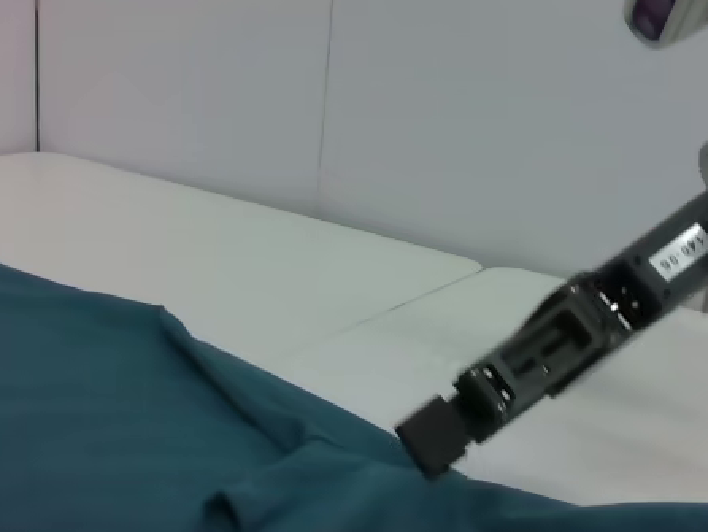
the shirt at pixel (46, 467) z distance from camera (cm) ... 44.2
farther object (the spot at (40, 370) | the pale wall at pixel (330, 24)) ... pale wall at pixel (330, 24)
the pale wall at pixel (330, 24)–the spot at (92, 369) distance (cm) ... 48.7
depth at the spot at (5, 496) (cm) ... 41.5
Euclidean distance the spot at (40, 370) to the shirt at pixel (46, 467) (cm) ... 11.0
